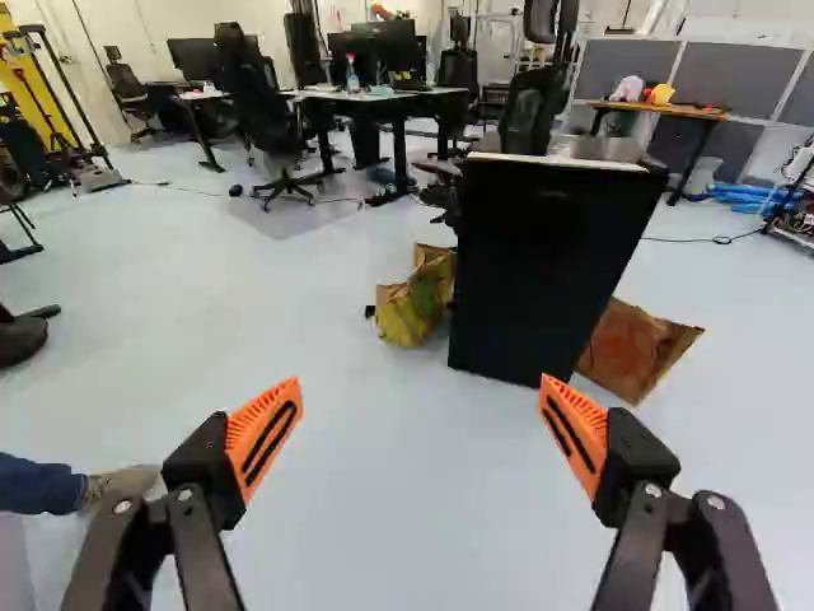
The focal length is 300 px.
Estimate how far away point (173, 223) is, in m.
2.374
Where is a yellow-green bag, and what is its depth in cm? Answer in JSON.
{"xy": [413, 306], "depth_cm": 132.2}
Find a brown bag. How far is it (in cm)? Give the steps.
Location: (634, 349)
Endpoints: (615, 392), (656, 316)
Apparent size = √((656 - 615)² + (392 - 316)²) = 86 px
Real size ≈ 31.3 cm
Distance from the camera = focal length · real size / apparent size = 300 · 31.3 / 86 = 109.2 cm
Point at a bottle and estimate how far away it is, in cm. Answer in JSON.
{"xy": [351, 77], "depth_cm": 206.0}
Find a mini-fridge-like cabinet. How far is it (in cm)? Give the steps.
Location: (548, 266)
Endpoints: (457, 265), (620, 278)
Apparent size = √((620 - 457)² + (278 - 265)²) = 164 px
Real size ≈ 44.8 cm
Distance from the camera = focal length · real size / apparent size = 300 · 44.8 / 164 = 82.0 cm
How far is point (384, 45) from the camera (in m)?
2.123
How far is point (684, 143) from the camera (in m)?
2.617
